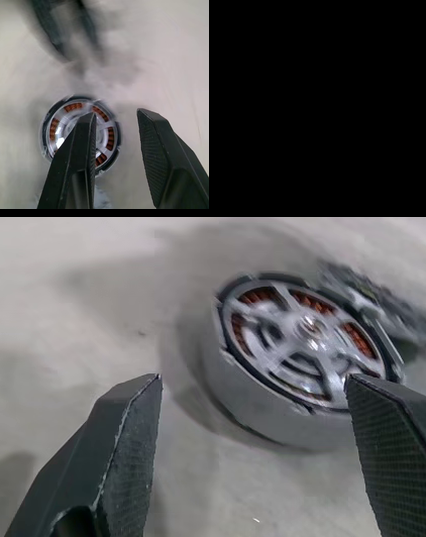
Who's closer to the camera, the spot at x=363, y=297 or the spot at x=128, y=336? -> The spot at x=128, y=336
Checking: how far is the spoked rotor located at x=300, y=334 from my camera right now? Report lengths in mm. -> 178 millimetres
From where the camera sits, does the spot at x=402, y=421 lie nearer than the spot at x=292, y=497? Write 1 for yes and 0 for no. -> 1
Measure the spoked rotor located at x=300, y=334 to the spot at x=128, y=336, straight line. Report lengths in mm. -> 77 millimetres
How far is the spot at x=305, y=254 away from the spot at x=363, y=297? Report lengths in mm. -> 68 millimetres
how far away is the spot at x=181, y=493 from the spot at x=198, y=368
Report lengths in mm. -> 60 millimetres
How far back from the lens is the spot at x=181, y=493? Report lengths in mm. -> 137 millimetres
